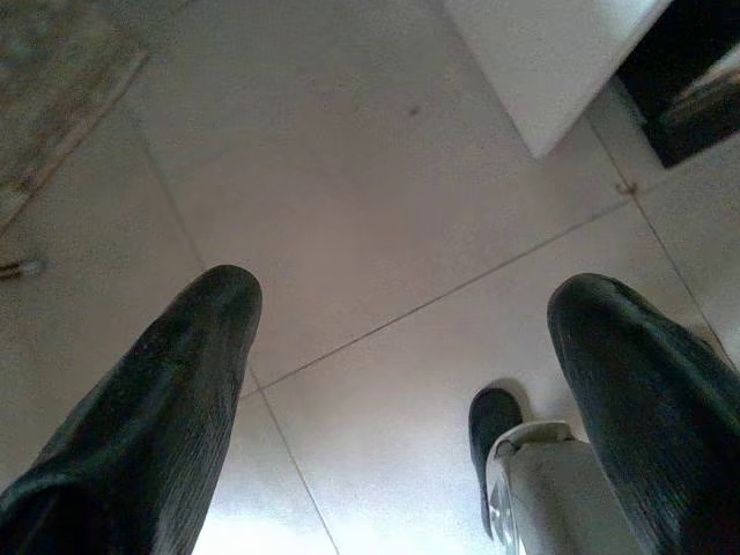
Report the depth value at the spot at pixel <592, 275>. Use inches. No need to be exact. Approximately 4 inches.
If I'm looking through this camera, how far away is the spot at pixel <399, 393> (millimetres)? Close to 639 millimetres.
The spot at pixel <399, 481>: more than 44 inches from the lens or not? No
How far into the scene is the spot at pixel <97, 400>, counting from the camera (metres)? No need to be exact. Maybe 0.06 metres.
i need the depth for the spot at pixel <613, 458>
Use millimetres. It's 80 millimetres away.
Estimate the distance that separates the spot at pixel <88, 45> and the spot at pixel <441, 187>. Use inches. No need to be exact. Roughly 25 inches.
